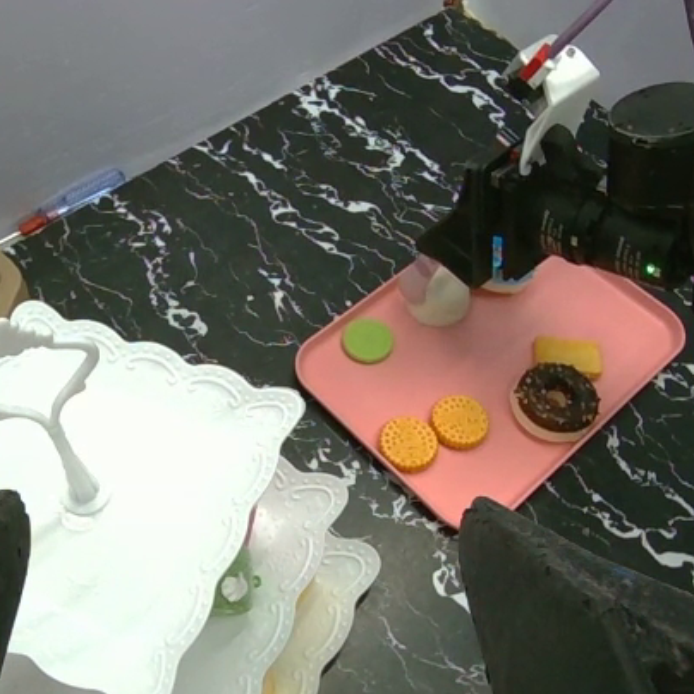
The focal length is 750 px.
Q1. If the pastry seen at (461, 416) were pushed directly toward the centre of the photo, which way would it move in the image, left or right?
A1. Left

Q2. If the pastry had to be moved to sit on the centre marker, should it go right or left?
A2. Left

